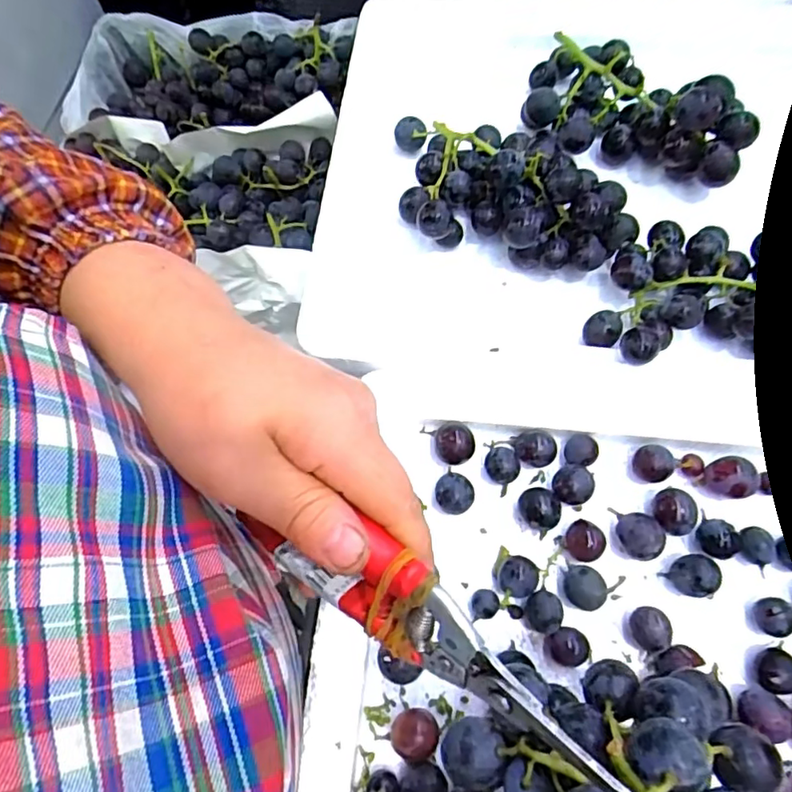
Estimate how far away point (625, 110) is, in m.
0.421
